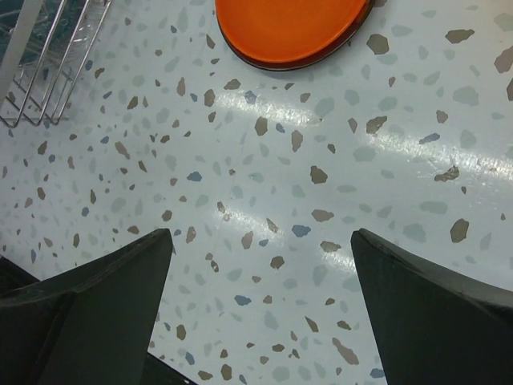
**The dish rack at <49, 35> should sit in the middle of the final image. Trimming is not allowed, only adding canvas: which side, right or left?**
Left

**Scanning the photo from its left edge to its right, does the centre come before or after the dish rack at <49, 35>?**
After

